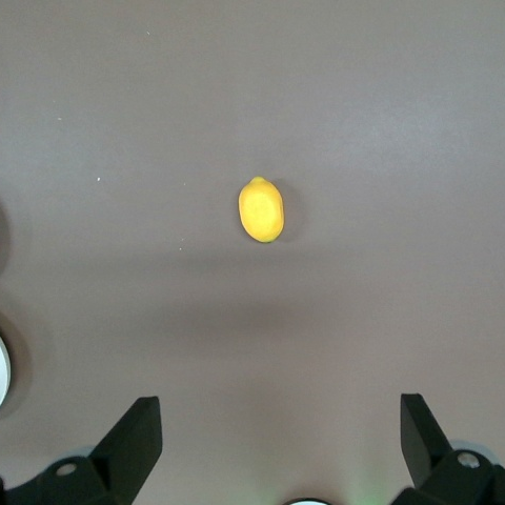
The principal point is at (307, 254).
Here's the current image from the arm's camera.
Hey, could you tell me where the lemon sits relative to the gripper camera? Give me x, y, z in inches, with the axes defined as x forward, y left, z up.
(21.4, 2.4, 2.3)
